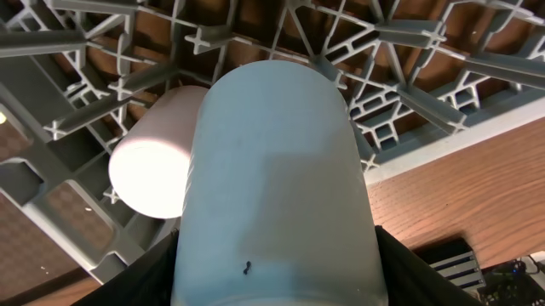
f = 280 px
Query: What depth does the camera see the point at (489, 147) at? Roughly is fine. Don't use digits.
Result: Two hundred fifty-eight millimetres.
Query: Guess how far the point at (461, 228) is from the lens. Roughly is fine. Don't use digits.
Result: Three hundred millimetres.
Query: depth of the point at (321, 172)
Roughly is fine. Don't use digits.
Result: Eighty-one millimetres.
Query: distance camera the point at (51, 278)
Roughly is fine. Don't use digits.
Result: Three hundred fifty-seven millimetres.
